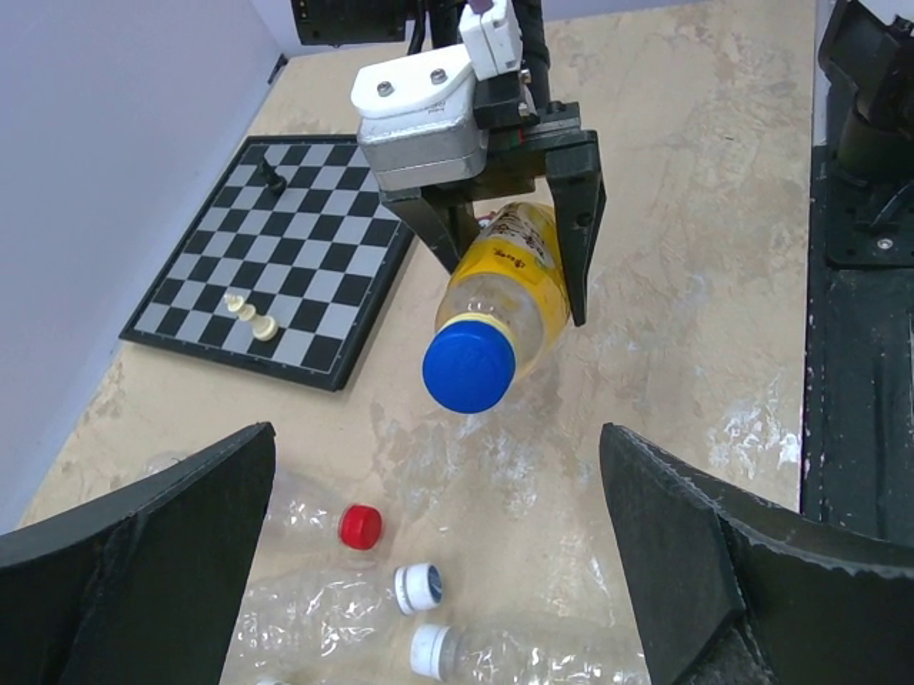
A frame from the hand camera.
Counting pixel columns from the left edge, does the orange-yellow bottle at (503, 313) sit in a higher-numbered column than the red cap at (360, 524)?
Answer: yes
Sweeping your eyes across this photo in one direction, from which side, right or left, should you start so that the orange-yellow bottle at (503, 313) is seen before the red cap at (360, 524)?
Answer: right
